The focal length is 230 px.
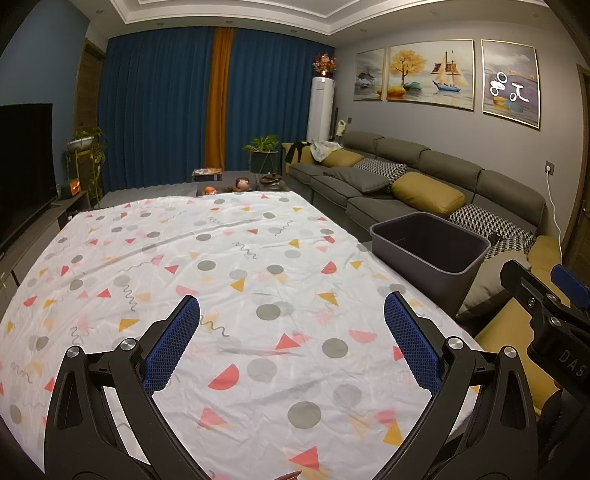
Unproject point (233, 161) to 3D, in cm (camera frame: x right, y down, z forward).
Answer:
(-92.0, -116.0, 318.1)

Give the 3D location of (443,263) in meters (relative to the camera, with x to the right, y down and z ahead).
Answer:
(0.386, 0.065, 0.505)

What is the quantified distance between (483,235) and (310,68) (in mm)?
3408

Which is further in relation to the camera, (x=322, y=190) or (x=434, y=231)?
(x=322, y=190)

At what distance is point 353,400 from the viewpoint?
0.606 feet

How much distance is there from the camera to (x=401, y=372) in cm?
21.4

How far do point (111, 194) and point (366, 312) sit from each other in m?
3.54

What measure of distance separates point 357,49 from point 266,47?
1.37m

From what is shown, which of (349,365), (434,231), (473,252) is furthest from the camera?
(434,231)

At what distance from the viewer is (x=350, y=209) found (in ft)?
5.61

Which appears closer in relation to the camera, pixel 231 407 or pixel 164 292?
pixel 231 407

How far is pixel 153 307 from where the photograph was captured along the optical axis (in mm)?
265

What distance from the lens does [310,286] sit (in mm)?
354

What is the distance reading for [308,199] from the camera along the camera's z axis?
237.6 centimetres

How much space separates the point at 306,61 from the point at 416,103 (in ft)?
6.54

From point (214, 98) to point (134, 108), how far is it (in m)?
1.20

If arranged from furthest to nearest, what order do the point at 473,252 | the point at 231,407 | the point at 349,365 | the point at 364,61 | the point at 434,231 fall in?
the point at 364,61, the point at 434,231, the point at 473,252, the point at 349,365, the point at 231,407

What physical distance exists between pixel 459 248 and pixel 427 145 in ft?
6.62

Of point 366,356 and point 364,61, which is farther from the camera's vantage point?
point 364,61

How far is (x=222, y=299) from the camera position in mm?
302

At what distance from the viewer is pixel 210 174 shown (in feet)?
5.66

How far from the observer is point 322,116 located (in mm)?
3061

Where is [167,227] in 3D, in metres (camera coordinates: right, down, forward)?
(-0.295, -0.027, 0.470)
